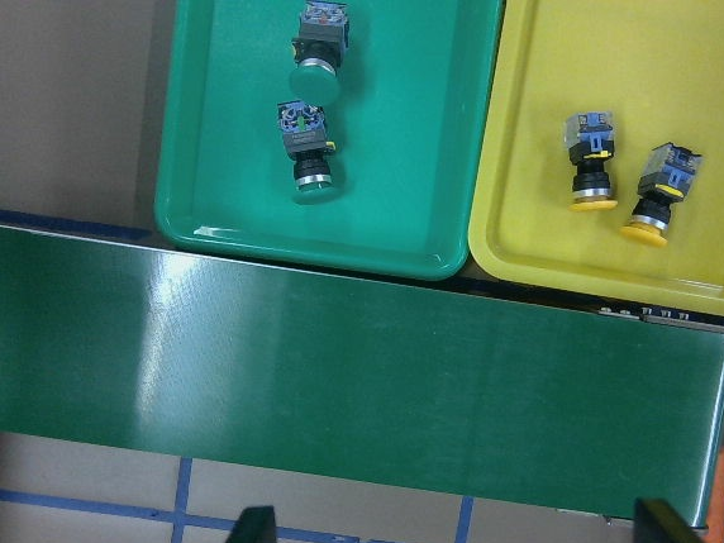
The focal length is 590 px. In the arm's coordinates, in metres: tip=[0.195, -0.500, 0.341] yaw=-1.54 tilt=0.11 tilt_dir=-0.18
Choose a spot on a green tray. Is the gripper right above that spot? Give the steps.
Green tray: pixel (406, 117)
Where the gripper would land: (417, 379)
Offset right in the image ≈ -0.001 m
Offset up in the image ≈ 0.213 m
Image right, in the arm's axes = (cos(yaw), sin(yaw)) = (cos(-1.54), sin(-1.54)) = (0.031, -1.000)
Image up, in the arm's axes = (-sin(yaw), cos(yaw)) = (1.000, 0.031)
Move = offset right · image right + offset up · image up = -0.001 · (0.031, -1.000) + 0.213 · (1.000, 0.031) = (0.213, 0.008) m
Target = tip + move = (0.195, -0.500) + (0.213, 0.008) = (0.408, -0.492) m
Length of the move = √(0.213² + 0.008²) = 0.213 m
Lined up (within 0.02 m)? 0.213 ≥ 0.02, so no
